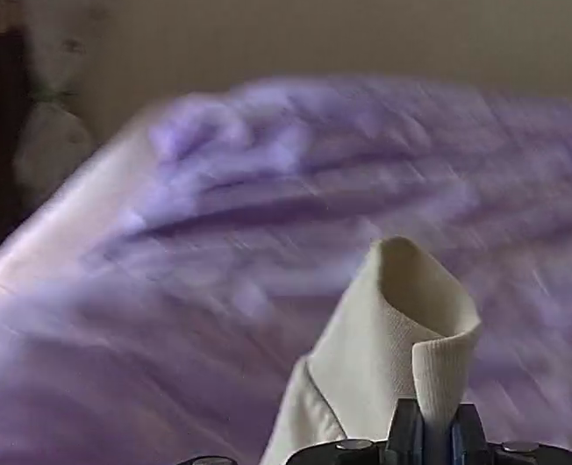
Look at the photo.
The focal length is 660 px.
Tell me how far into the scene the spot at pixel <110, 389> sits, measured from the camera. Measure in meters. 0.419
Camera distance of the spot at pixel <26, 14> (meters)? 1.659
Tell me how far it is between the spot at pixel <249, 400> and the spot at pixel <125, 431>. Measure in meters. 0.095
Is it the spot at pixel <210, 36> or the spot at pixel <293, 333> that's farther from the camera? spot at pixel <210, 36>
From the viewpoint of this shot, is the spot at pixel <332, 159> under 0.4 m away? Reply YES or NO. NO
Camera distance of the spot at pixel <125, 431> (meters)? 0.397
Let me check the distance from the spot at pixel <332, 159> to the spot at pixel <110, 389>. Measure in meters. 0.441
